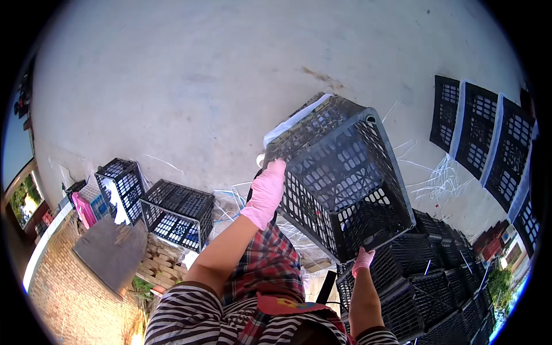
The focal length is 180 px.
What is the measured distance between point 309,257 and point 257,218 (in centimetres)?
131.7

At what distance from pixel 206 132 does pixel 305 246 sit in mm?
1188

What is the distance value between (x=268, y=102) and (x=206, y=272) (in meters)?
0.838

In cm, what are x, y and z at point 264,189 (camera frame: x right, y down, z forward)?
(-2.2, 2.1, 37.7)

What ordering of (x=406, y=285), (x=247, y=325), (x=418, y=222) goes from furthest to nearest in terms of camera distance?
1. (x=418, y=222)
2. (x=406, y=285)
3. (x=247, y=325)

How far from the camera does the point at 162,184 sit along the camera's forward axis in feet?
3.749

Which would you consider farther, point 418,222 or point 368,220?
point 418,222

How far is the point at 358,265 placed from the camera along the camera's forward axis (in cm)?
48.3

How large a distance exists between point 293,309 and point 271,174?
27.5cm

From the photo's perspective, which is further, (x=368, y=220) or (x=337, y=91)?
(x=337, y=91)

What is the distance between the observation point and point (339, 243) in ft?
2.245

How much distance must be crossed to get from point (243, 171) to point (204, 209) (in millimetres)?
367

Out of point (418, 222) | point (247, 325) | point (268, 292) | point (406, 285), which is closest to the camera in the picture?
point (247, 325)

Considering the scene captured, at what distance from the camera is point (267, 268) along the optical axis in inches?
17.41

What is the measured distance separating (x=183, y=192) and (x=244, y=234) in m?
0.999

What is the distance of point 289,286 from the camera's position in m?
0.401

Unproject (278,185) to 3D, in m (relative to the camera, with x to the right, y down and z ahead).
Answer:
(0.009, 0.013, 0.383)

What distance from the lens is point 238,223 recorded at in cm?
35.4

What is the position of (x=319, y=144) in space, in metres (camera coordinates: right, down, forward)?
(0.169, -0.131, 0.641)

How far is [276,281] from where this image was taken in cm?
39.8

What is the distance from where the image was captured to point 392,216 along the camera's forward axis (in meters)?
0.582

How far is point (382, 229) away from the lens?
577mm

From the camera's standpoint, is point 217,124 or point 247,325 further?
point 217,124
